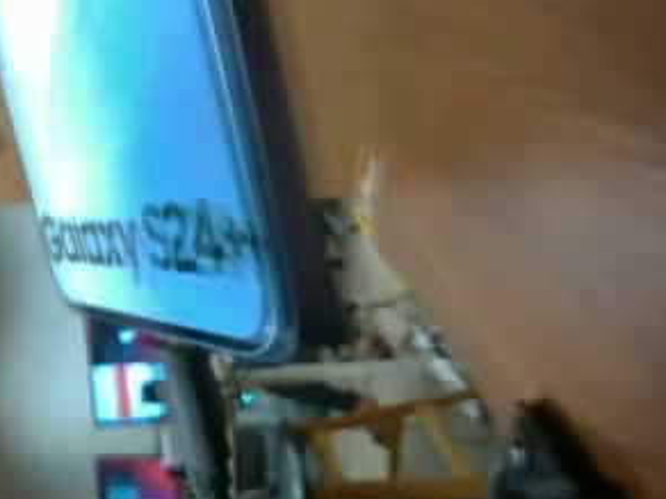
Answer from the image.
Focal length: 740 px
Question: Tell me: the surface at (571, 276) or the phone at (128, 103), which is nearer the camera?
Answer: the phone at (128, 103)

